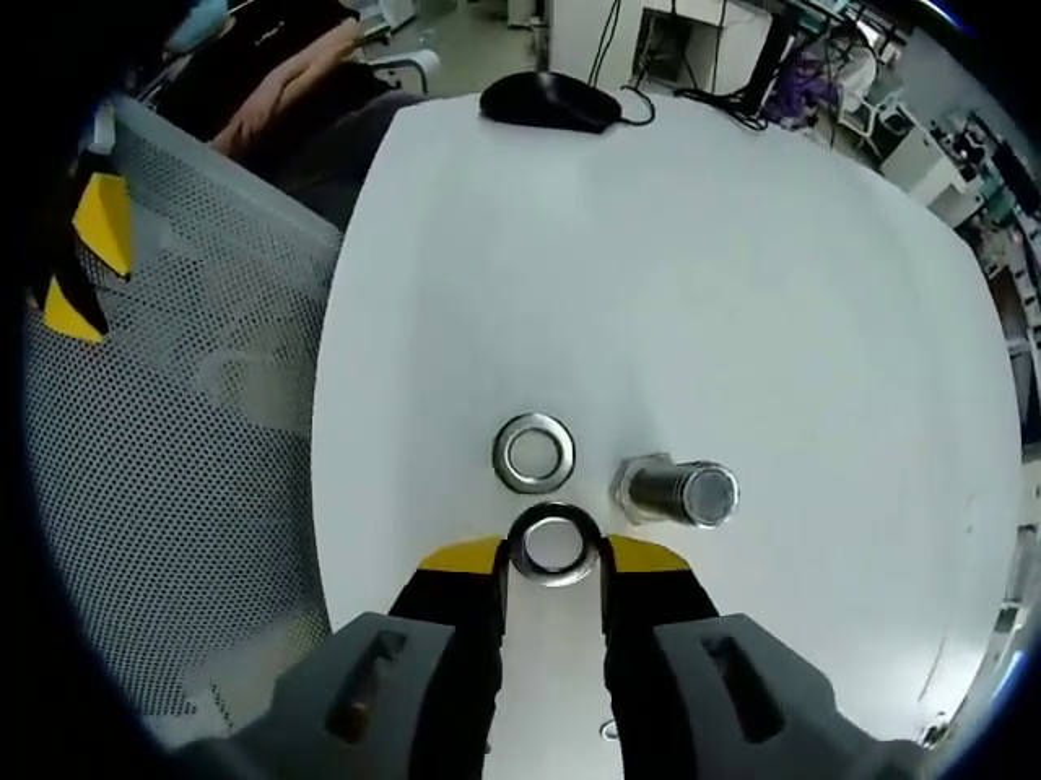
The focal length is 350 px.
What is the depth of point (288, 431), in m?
0.164
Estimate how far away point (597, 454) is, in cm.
15.1
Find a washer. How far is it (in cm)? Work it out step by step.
Position in the image: (529, 423)
Edge pixels: (493, 453), (574, 453)
Size in the image = 574 - 493 = 81 px
True size ≈ 3.6 cm
Depth = focal length × true size / size in the image = 350 × 3.6 / 81 = 15.6 cm
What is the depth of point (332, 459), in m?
0.149
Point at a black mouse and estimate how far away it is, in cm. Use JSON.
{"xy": [529, 98], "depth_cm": 19.2}
